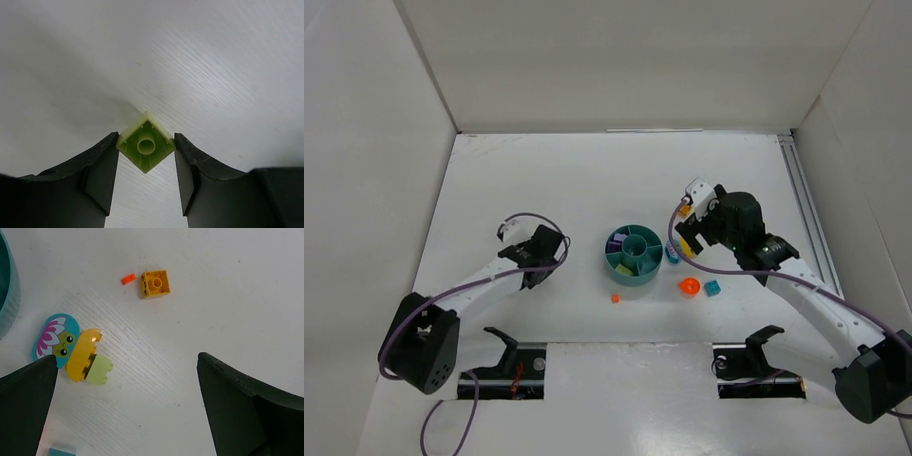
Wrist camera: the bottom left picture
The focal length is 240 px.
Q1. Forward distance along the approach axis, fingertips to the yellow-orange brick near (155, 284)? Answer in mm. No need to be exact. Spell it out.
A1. One hundred sixty-nine millimetres

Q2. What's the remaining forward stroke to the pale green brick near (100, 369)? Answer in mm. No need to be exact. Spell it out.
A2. Fifty-seven millimetres

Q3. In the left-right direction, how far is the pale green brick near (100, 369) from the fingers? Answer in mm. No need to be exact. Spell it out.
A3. Left by thirty-three millimetres

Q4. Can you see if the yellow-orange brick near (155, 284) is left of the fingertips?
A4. No

